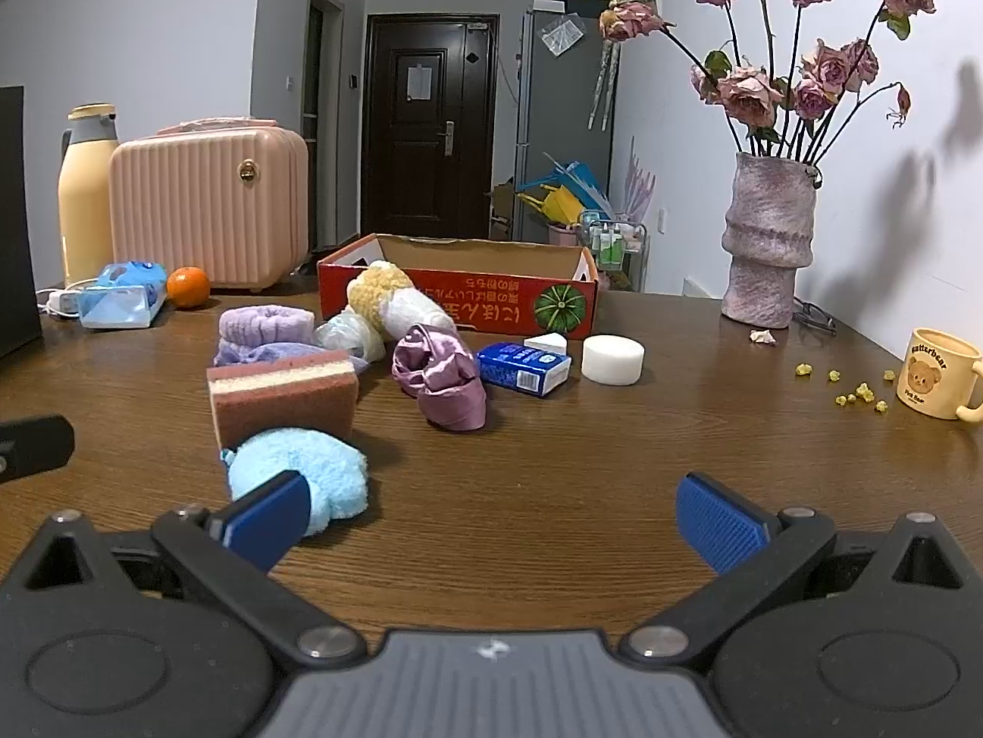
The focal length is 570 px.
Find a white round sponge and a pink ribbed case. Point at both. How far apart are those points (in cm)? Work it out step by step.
White round sponge: at (609, 359), depth ≈ 52.1 cm
Pink ribbed case: at (214, 194), depth ≈ 69.7 cm
Difference across the image ≈ 54.5 cm
Depth difference = 69.7 − 52.1 = 17.6 cm
Straight-line distance = √(difference across the image² + depth difference²) = √(54.5² + 17.6²) = 57.3 cm
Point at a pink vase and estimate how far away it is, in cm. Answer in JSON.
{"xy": [769, 218], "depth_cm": 67.5}
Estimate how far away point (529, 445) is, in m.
0.42
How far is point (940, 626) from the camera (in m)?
0.05
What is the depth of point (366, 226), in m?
4.99
